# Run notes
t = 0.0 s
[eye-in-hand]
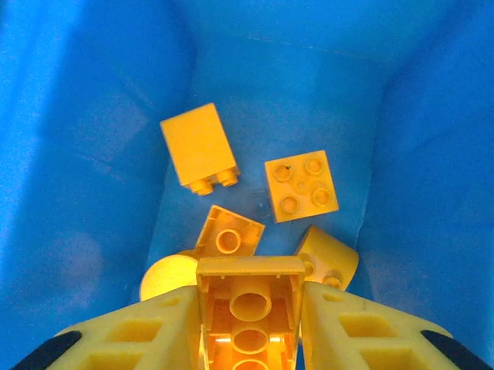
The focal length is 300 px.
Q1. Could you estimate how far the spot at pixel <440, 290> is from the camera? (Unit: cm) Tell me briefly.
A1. The depth is 10.4 cm.

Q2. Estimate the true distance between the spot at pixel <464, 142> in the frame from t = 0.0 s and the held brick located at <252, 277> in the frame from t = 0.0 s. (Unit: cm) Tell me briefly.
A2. Around 9.0 cm.

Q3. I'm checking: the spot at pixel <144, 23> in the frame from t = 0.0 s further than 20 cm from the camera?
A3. No

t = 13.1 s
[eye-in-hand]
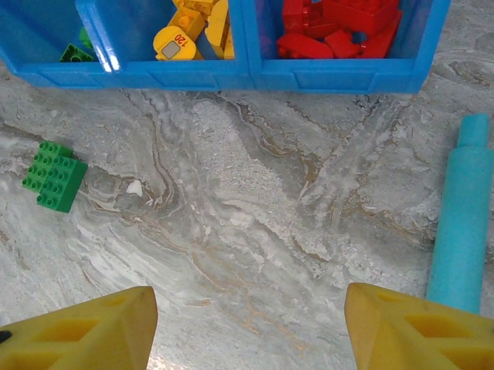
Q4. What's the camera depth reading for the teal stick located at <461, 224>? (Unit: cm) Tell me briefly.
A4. 23.2 cm from the camera.

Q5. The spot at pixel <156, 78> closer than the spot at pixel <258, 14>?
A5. No

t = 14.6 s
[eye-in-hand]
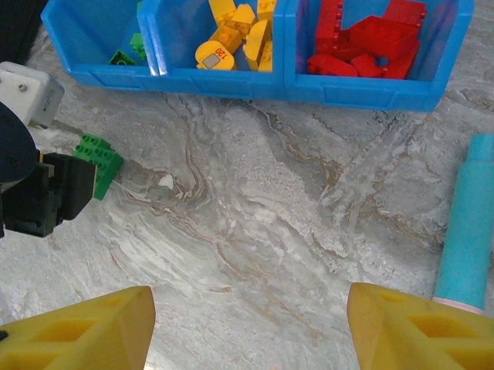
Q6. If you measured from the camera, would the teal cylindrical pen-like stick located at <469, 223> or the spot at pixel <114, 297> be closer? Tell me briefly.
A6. The spot at pixel <114, 297>.

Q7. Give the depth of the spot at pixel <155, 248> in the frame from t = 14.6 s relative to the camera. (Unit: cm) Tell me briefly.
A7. It's roughly 35.3 cm from the lens.

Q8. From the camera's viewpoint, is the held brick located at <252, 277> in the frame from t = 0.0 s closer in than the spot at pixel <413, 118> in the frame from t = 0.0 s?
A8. Yes

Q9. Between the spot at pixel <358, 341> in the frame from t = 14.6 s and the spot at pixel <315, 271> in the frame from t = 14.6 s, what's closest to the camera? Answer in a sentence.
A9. The spot at pixel <358, 341> in the frame from t = 14.6 s is the nearer one.

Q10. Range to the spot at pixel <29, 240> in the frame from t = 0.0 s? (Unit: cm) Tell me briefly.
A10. 9.2 cm, roughly.

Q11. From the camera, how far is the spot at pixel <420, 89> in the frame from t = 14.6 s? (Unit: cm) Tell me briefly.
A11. 28.3 cm, roughly.

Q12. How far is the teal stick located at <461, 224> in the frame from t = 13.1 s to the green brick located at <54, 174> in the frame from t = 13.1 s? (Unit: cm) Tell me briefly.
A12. I get 41.6 cm.

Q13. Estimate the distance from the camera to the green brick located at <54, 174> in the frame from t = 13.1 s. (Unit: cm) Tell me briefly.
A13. About 35.4 cm from the camera.

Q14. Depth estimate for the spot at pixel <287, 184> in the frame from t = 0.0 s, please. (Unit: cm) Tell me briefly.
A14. About 15.2 cm from the camera.

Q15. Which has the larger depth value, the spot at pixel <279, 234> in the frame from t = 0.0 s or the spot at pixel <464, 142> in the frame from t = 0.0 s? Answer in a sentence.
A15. The spot at pixel <279, 234> in the frame from t = 0.0 s, it's more distant.

